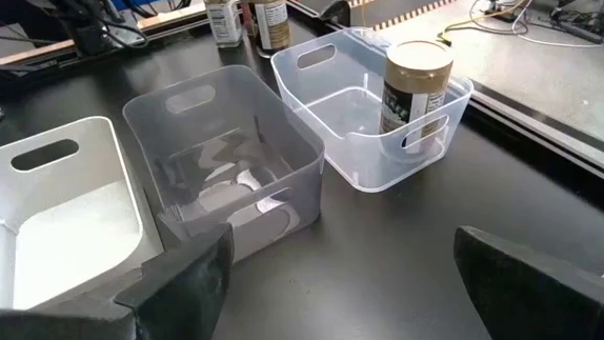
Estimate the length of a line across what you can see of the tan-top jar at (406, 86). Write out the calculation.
True size ≈ 5.5 cm
Edges: (384, 84), (445, 90)
Size in pixels = √((445 - 384)² + (90 - 84)²) = 61 px
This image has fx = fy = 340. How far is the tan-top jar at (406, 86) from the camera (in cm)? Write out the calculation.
Depth = focal length × true size / size in pixels = 340 × 5.5 / 61 = 30.7 cm
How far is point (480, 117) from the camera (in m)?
0.415
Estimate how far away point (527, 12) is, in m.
2.850
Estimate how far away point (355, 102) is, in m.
0.465
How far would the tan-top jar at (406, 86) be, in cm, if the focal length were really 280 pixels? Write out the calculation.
Depth = focal length × true size / size in pixels = 280 × 5.5 / 61 = 25.2 cm
